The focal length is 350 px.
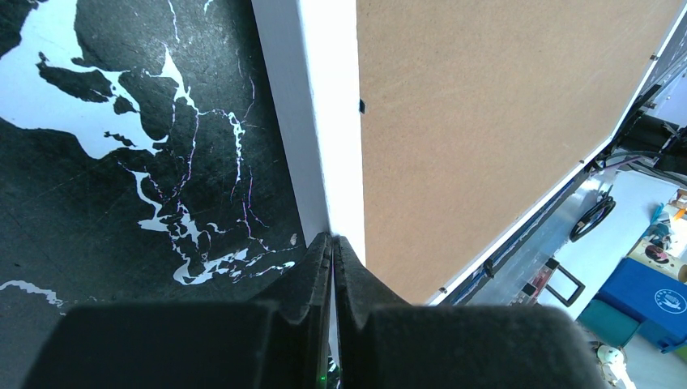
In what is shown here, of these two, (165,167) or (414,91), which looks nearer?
(165,167)

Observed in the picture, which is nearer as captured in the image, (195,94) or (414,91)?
(195,94)

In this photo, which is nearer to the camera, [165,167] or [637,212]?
[165,167]

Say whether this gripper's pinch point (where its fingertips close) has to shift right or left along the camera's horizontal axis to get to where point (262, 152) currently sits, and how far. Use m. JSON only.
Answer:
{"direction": "left", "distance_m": 0.025}

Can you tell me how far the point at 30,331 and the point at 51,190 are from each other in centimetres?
5.1

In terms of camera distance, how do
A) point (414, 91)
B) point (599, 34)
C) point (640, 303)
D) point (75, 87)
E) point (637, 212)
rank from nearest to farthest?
point (75, 87) → point (414, 91) → point (599, 34) → point (640, 303) → point (637, 212)

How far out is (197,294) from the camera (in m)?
0.147

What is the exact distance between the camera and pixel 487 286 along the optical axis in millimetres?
557

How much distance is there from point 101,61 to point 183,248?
6.9 centimetres

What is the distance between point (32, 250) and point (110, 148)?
0.036 meters

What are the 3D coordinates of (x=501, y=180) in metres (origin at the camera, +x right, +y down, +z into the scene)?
(0.144, -0.015, 0.305)

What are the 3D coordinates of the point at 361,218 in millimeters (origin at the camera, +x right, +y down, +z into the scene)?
(11, 9, 151)

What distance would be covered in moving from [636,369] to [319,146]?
2.716 meters

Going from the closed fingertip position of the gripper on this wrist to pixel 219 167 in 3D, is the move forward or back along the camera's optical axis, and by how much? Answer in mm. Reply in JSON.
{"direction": "back", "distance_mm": 28}

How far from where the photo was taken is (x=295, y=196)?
5.89 inches

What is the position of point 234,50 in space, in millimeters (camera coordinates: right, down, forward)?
(-30, -44, 104)

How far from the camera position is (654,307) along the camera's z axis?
1982mm

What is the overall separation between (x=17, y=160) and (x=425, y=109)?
0.509 feet

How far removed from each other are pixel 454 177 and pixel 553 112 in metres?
0.153

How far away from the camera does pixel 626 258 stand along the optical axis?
212.4 cm

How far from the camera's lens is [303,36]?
0.293 feet

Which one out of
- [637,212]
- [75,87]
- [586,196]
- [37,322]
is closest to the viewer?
[75,87]

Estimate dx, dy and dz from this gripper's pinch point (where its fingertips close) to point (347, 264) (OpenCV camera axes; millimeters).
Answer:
(5, 2, -45)

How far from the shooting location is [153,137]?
0.333 feet

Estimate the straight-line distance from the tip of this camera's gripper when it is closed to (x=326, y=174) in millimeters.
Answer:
38

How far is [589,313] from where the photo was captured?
6.735ft

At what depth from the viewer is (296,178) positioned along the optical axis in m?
0.139
